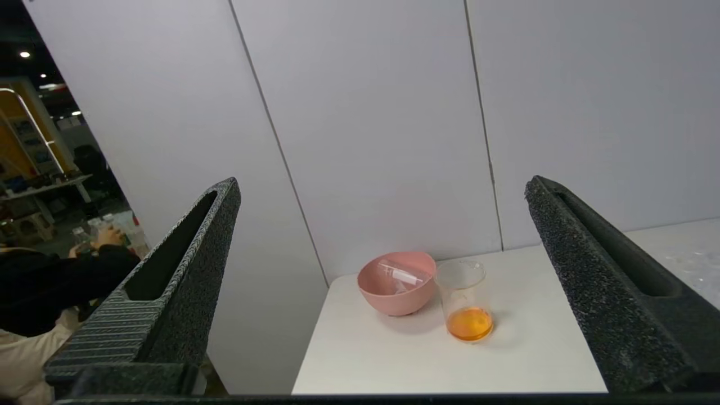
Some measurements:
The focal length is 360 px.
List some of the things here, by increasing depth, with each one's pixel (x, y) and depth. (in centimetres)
1. white table: [536, 343], 51.9 cm
2. clear plastic cup: [462, 285], 59.7 cm
3. pink bowl: [376, 289], 69.8 cm
4. wooden stool: [28, 228], 322.7 cm

